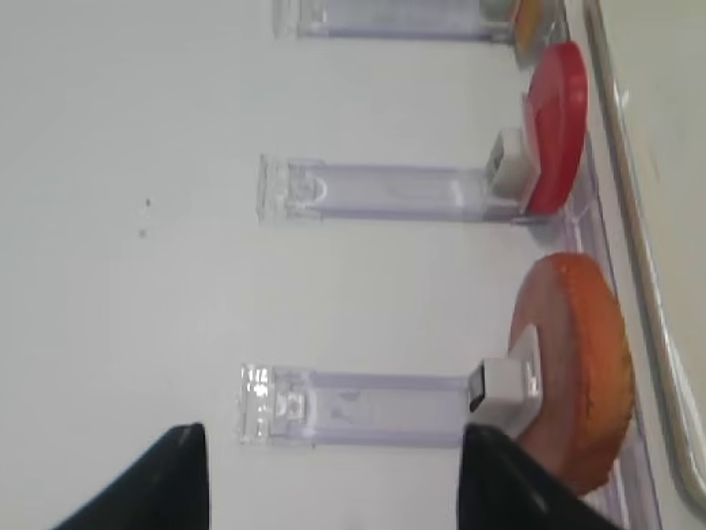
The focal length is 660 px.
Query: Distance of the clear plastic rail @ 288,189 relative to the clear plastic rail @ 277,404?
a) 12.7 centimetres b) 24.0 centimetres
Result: a) 12.7 centimetres
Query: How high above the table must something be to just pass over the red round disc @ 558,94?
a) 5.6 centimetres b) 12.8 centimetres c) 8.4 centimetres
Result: c) 8.4 centimetres
